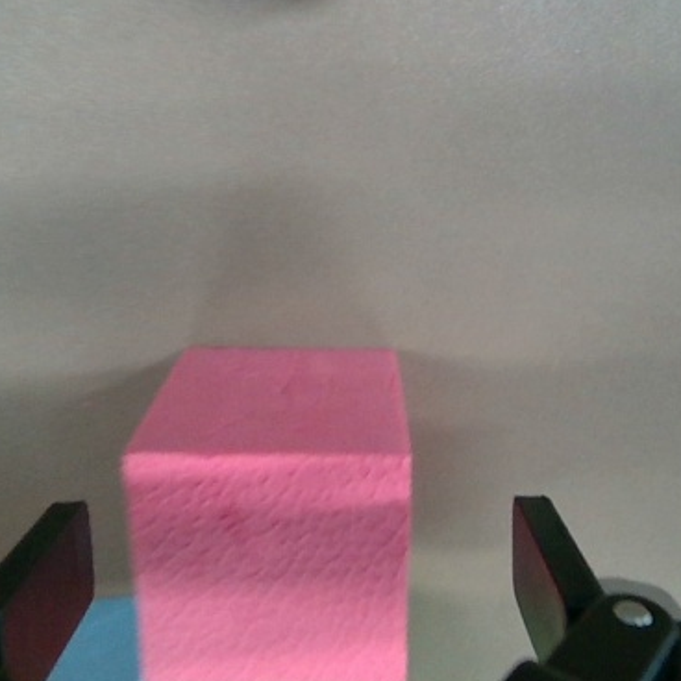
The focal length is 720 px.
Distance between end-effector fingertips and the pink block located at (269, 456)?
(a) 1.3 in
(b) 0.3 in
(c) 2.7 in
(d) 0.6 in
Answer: (a) 1.3 in
